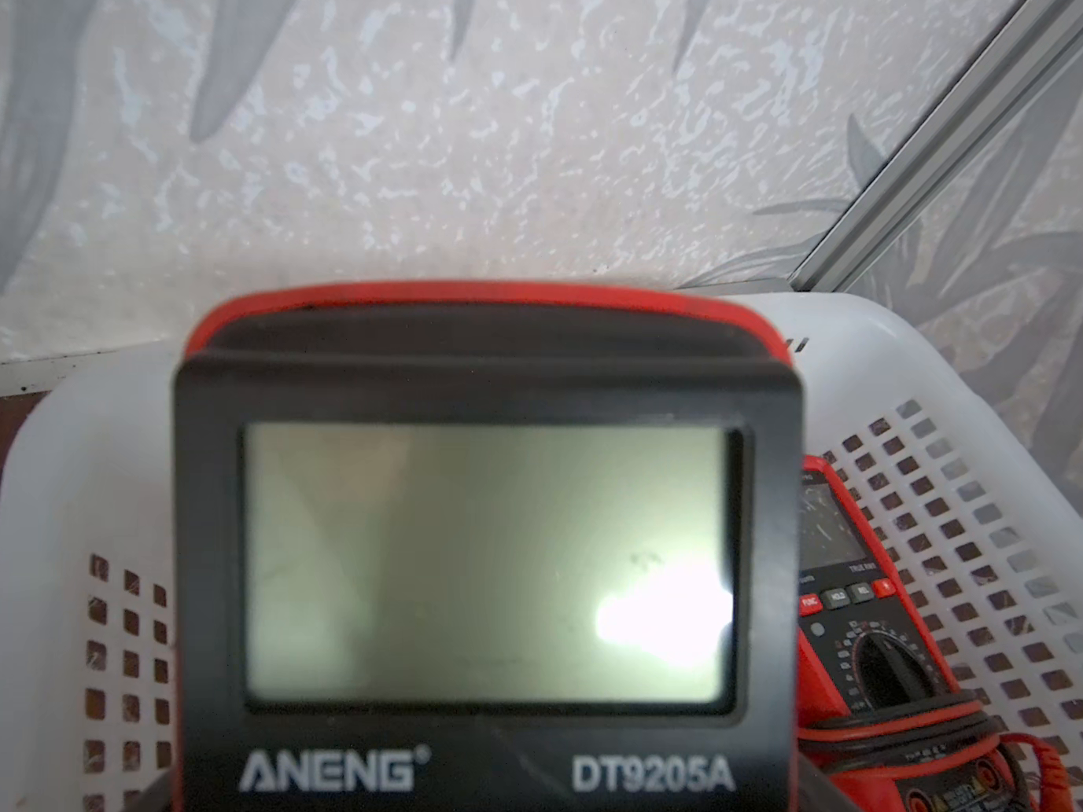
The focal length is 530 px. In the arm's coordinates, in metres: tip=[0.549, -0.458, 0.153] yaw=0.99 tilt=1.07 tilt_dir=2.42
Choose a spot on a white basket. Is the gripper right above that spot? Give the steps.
White basket: at (1059, 637)
Where the gripper would land: (487, 765)
Error right in the image ≈ 0.246 m
Error up in the image ≈ 0.051 m
Image right, in the arm's axes = (cos(yaw), sin(yaw)) = (cos(0.99), sin(0.99)) = (0.549, 0.836)
Image up, in the arm's axes = (-sin(yaw), cos(yaw)) = (-0.836, 0.549)
Move = error right * image right + error up * image up = 0.246 * (0.549, 0.836) + 0.051 * (-0.836, 0.549) = (0.092, 0.234) m
Target = tip + move = (0.549, -0.458) + (0.092, 0.234) = (0.641, -0.224) m
Length of the move = sqrt(0.092^2 + 0.234^2) = 0.251 m
Lined up (within 0.02 m)? 0.251 >= 0.02, so no
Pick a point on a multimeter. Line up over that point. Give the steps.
Multimeter: at (488, 477)
Where the gripper would land: (487, 765)
Error right in the image ≈ -0.014 m
Error up in the image ≈ 0.021 m
Image right, in the arm's axes = (cos(yaw), sin(yaw)) = (cos(0.99), sin(0.99)) = (0.549, 0.836)
Image up, in the arm's axes = (-sin(yaw), cos(yaw)) = (-0.836, 0.549)
Move = error right * image right + error up * image up = -0.014 * (0.549, 0.836) + 0.021 * (-0.836, 0.549) = (-0.025, 0.000) m
Target = tip + move = (0.549, -0.458) + (-0.025, 0.000) = (0.524, -0.458) m
Length of the move = sqrt((-0.025)^2 + 0.000^2) = 0.025 m
Lined up before the move (within 0.02 m)? 0.025 >= 0.02, so no
